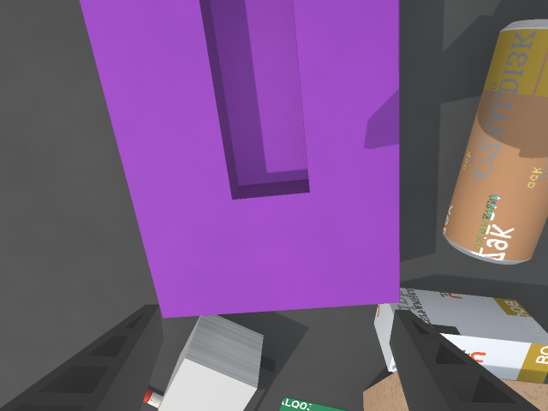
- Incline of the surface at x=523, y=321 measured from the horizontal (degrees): 90 deg
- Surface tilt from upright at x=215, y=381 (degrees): 90 deg
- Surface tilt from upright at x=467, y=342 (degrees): 90 deg
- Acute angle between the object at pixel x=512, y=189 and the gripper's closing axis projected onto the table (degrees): 85 deg
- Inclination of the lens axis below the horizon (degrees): 69 deg
